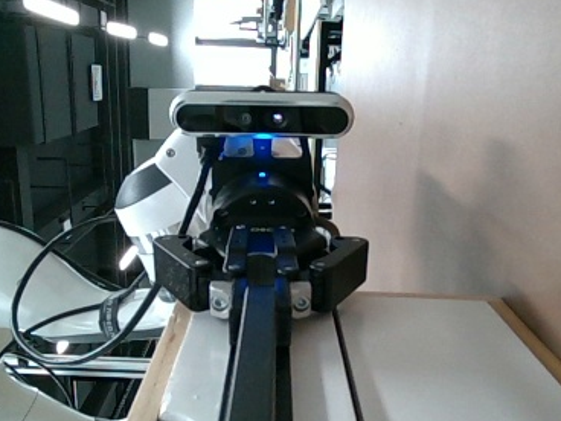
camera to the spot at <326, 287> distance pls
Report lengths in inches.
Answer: 11.4
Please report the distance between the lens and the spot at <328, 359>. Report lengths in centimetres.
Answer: 25.6
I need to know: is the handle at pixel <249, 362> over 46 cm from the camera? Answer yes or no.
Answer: No.
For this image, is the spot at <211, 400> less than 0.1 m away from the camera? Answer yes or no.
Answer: No.
